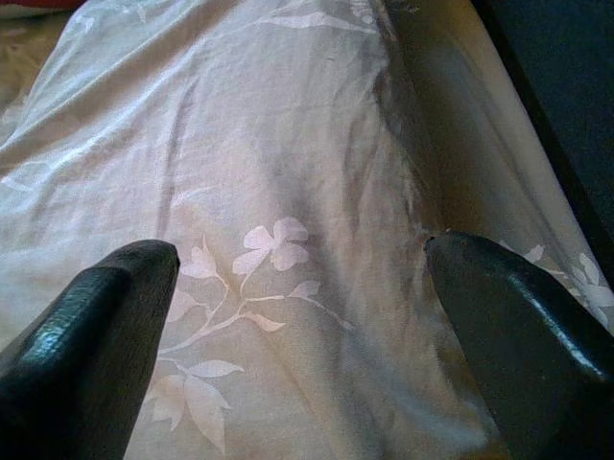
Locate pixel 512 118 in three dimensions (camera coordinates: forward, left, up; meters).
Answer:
(0.414, -0.220, 0.116)

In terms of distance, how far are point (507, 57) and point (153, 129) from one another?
0.391 m

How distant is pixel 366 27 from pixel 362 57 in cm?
4.2

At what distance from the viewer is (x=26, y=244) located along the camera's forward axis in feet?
0.876

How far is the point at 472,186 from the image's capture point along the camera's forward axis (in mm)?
382

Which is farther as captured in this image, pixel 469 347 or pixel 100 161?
pixel 100 161

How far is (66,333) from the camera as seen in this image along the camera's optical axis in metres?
0.058

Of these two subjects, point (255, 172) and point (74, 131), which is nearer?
point (255, 172)

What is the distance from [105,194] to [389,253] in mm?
204

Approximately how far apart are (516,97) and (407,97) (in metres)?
0.197

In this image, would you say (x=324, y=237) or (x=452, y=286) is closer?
(x=452, y=286)

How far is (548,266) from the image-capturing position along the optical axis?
33.2cm

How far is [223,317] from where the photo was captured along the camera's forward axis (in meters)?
0.204

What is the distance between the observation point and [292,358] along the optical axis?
0.181m

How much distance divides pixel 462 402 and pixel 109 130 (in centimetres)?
31.0

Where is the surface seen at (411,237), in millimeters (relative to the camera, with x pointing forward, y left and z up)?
(219, -58, -6)

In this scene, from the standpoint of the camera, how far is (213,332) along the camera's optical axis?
0.201 meters

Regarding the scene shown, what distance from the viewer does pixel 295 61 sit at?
0.296m

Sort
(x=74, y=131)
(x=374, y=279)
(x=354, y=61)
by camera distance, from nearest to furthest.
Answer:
(x=374, y=279) < (x=354, y=61) < (x=74, y=131)

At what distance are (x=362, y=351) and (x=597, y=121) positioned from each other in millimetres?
277

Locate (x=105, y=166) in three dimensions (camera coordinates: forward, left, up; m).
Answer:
(0.291, 0.153, 0.045)

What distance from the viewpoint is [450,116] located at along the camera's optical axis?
427 mm

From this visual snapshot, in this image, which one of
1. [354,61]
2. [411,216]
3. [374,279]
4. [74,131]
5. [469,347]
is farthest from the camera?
[74,131]
